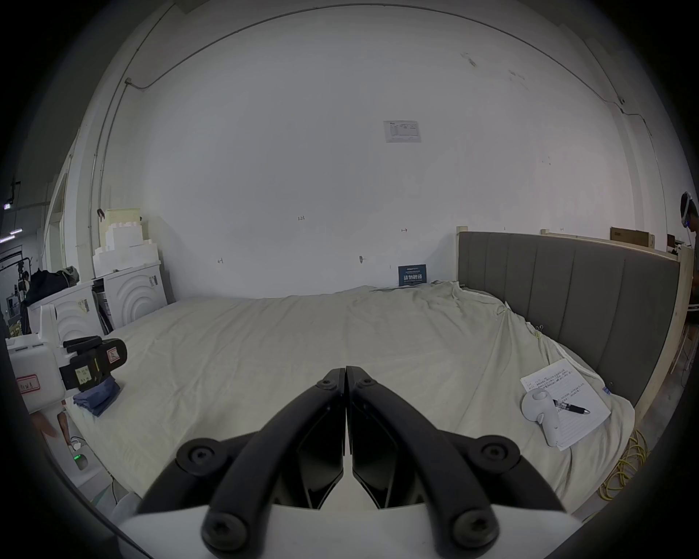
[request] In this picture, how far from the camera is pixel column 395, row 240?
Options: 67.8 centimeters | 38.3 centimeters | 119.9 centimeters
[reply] 119.9 centimeters
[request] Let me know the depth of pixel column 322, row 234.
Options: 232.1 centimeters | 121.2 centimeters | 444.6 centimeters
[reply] 121.2 centimeters
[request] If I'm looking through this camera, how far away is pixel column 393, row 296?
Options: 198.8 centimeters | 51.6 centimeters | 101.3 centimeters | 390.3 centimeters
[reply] 101.3 centimeters
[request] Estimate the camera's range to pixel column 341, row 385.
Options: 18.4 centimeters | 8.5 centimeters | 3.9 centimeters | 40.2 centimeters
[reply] 8.5 centimeters
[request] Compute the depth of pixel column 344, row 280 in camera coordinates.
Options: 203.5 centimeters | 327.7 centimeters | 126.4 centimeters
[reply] 126.4 centimeters
